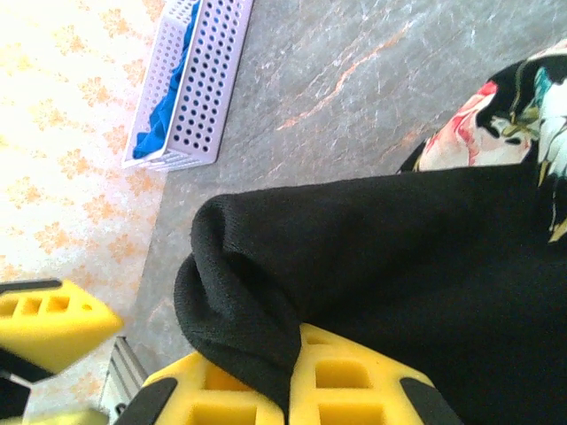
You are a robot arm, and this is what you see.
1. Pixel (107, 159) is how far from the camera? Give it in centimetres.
67.2
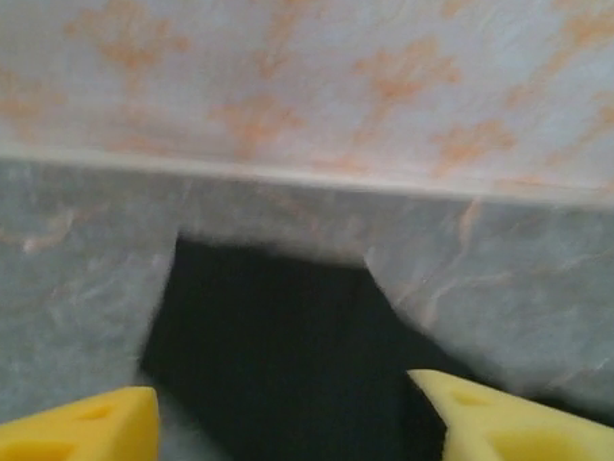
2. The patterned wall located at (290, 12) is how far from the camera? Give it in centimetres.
23.4
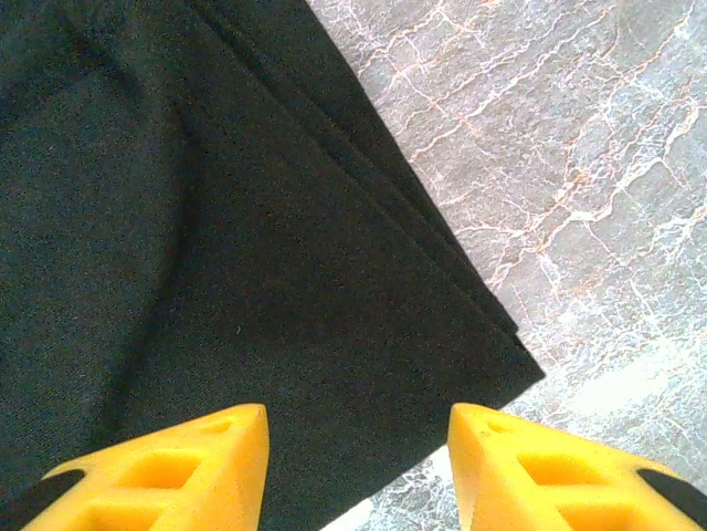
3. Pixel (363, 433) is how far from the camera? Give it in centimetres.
12.3
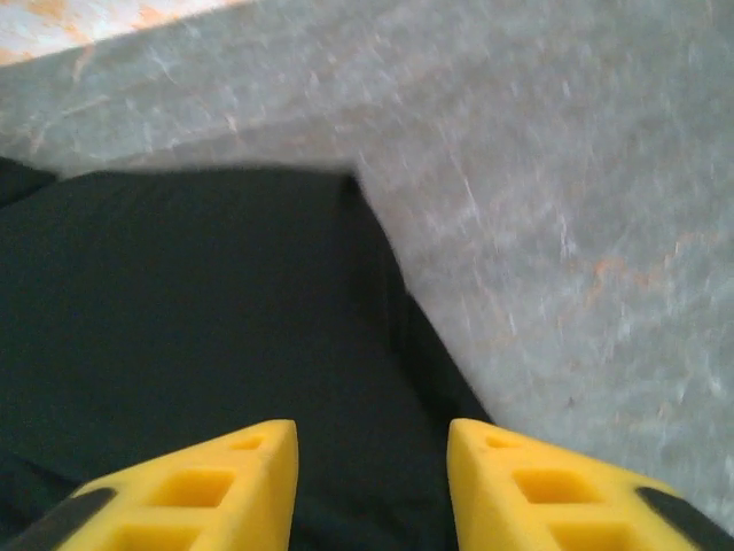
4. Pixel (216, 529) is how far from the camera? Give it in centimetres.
5.5
